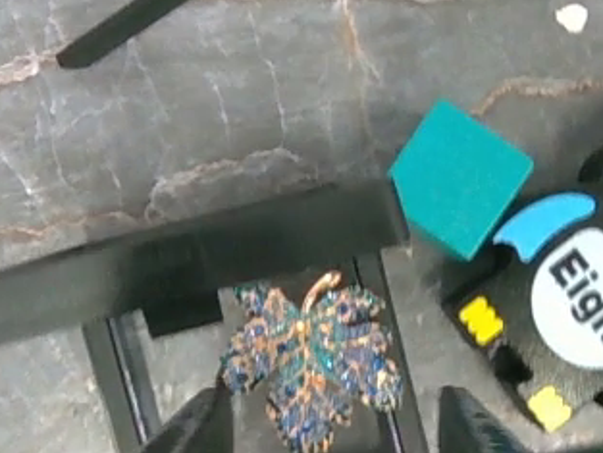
[request] With the camera looking straight north, which compass direction, east or west, leads from the teal cube at pixel x=461, y=172 toward the brooch?
[reply] West
[request] Hit the teal cube at pixel x=461, y=172 sideways toward the nearest side edge of the frame. Which way is that, left or right?
[reply] Right
